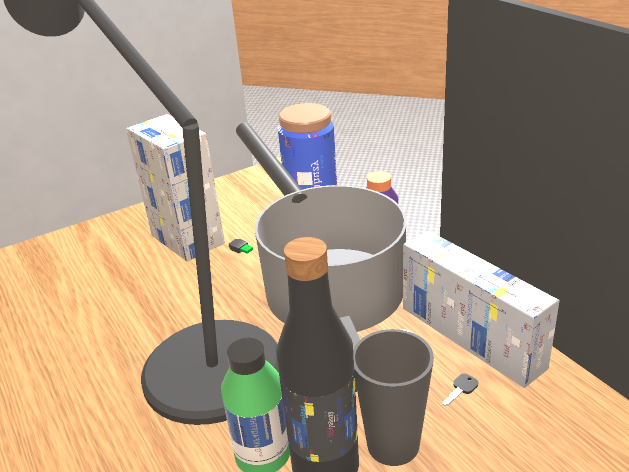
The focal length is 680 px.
Give an estimate of the distance between the bottle at 254,409 and the jar at 308,144. Use cm. Digits only.
43.2
Estimate depth: the jar at 308,144. Use cm. Digits only.
89.9
Estimate how far from the lens the key at 461,386 is. Use cm. Digits only.
66.6
How far from the camera would you say the cup at 396,402 is? Use cm. Digits only.
54.4
Report the point-to-point distance between the key at 461,386 and the spot at 77,367. Use cm. Digits only.
40.2
Compare the spot at 452,340 with the spot at 330,128: which one is closer to the camera?
spot at 452,340
Estimate the distance between the camera and the bottle at 254,409. Use cm. Digits only.
55.7
